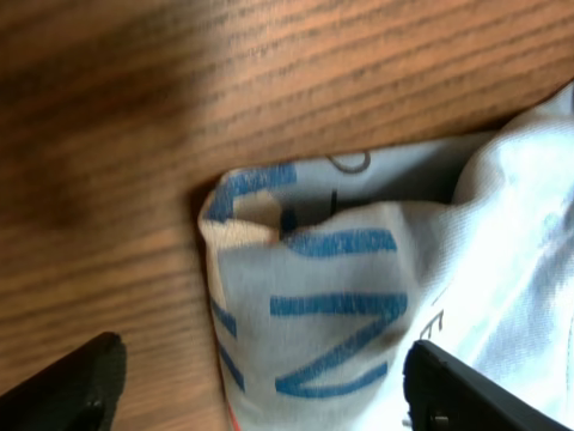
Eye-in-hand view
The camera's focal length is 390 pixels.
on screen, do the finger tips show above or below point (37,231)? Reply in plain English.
The finger tips appear below point (37,231) in the photo.
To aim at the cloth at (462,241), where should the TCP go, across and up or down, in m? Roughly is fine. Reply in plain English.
It needs 0.05 m right and 0.02 m up.
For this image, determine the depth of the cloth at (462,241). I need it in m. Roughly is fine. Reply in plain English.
It's roughly 0.10 m from the lens.
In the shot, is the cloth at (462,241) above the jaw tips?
Yes.
